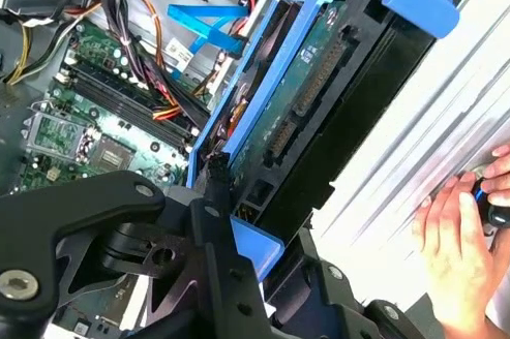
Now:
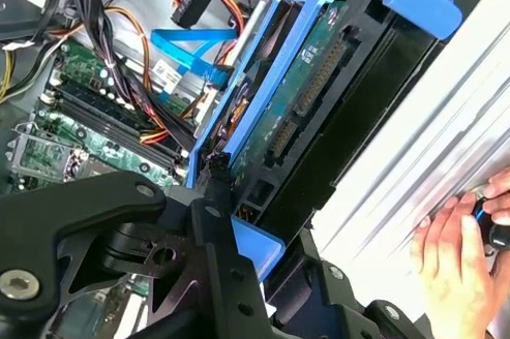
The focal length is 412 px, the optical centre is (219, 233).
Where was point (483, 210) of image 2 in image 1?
[482, 190]
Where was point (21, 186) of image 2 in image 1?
[34, 165]
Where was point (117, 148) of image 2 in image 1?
[129, 127]
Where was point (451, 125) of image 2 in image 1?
[452, 108]
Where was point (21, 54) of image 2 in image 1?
[37, 33]
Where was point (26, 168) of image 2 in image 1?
[40, 147]
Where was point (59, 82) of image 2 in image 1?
[74, 61]
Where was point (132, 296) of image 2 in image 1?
[141, 274]
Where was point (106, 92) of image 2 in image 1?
[119, 72]
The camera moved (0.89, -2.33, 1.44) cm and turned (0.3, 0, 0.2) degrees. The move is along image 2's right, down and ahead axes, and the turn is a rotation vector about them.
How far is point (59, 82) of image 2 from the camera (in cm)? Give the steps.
Same point in image 1: (74, 61)
Lens distortion: small
With the camera's turn undone = (74, 61) rotated by (-0.3, 0, -0.2) degrees = (74, 64)
Parallax in y = 64 − 82 = -18 px
Pixels from centre = 64 − 233 = -169 px
Depth = (focal length × move down − pixels from centre × move ahead) ÷ parallax = (412 × (-2.33) − (-169) × 1.44) ÷ (-18) = (-959.96 − (-243.36)) ÷ (-18) = -716.6 ÷ (-18) = 39.8 cm
